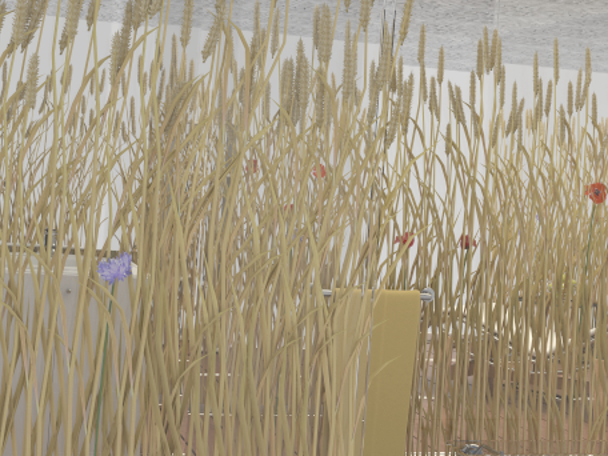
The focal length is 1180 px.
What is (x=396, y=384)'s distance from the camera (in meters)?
3.71

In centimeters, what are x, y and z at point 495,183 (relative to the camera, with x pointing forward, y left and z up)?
(385, -63, 15)

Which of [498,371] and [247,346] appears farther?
[498,371]

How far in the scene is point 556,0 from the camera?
12.7 feet

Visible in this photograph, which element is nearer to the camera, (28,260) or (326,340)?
(28,260)

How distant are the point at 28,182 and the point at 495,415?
7.08 feet

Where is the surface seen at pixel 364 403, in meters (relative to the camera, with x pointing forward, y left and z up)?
(2.43, -0.12, -0.36)

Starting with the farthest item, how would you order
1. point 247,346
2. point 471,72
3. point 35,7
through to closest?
point 471,72 → point 247,346 → point 35,7

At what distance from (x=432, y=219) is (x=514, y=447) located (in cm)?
77

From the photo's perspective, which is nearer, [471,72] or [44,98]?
[44,98]

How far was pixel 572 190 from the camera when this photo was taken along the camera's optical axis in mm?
3927

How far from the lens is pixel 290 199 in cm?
236

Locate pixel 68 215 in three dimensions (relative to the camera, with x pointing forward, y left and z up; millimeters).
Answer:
(2240, 442, 25)

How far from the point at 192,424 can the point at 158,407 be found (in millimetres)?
78

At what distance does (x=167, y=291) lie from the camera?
90.6 inches

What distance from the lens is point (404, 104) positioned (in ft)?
8.11

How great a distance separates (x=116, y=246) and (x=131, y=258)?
1.4 inches

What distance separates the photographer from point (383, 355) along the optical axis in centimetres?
369

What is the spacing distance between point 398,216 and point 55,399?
1723 mm

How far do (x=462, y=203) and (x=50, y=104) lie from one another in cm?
189

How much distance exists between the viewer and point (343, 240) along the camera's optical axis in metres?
2.39

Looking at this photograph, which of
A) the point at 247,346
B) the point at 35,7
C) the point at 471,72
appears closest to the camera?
the point at 35,7

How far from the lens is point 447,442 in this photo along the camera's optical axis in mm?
3769
